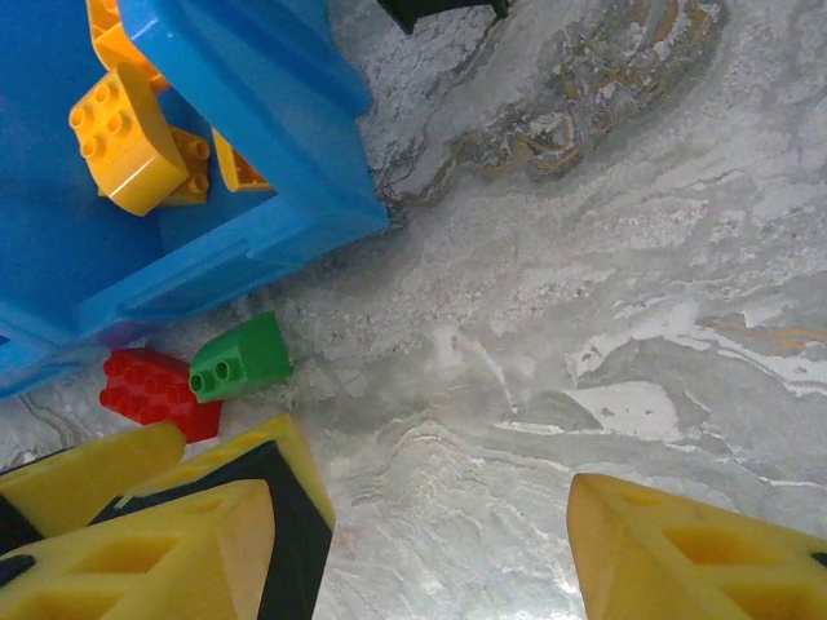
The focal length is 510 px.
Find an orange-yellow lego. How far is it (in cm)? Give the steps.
Position in the image: (131, 154)
Edges: (97, 84), (157, 204)
Size in pixels = √((157 − 97)² + (204 − 84)²) = 134 px
Actual size ≈ 5.3 cm
Distance = focal length × actual size / size in pixels = 510 × 5.3 / 134 = 20.2 cm
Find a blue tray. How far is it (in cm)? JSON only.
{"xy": [96, 274], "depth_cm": 22.8}
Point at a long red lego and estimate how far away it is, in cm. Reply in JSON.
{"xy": [147, 381], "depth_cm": 24.4}
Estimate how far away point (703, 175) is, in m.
0.161
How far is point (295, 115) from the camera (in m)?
0.156
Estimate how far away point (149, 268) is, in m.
0.194
